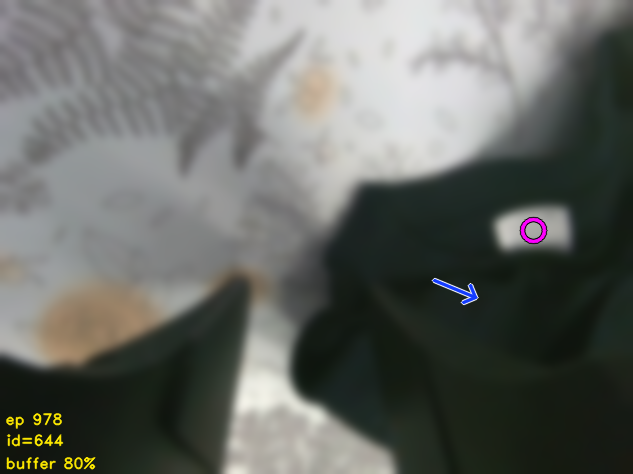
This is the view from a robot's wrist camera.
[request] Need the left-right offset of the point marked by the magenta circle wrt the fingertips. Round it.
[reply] Something like 10 cm to the right.
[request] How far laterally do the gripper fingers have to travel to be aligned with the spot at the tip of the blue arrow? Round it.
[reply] Should be 8 cm to the right.
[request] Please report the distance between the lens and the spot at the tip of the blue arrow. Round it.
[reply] That's 17 cm.
